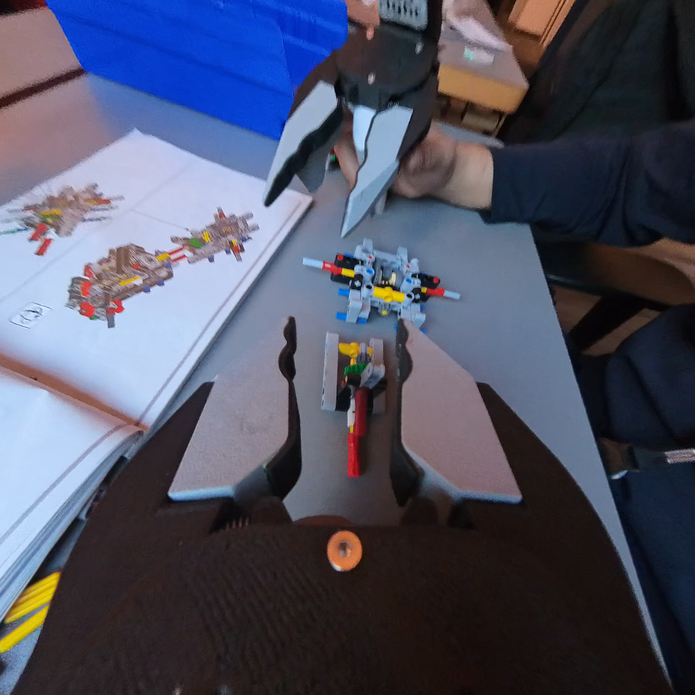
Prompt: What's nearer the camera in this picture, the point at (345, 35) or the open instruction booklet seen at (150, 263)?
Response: the open instruction booklet seen at (150, 263)

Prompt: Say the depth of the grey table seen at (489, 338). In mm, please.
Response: 249 mm

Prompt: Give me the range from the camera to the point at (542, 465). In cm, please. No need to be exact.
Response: 7 cm

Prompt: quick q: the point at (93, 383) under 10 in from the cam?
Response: yes

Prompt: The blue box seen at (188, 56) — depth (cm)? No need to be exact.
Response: 31 cm

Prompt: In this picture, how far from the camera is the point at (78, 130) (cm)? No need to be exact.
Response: 29 cm

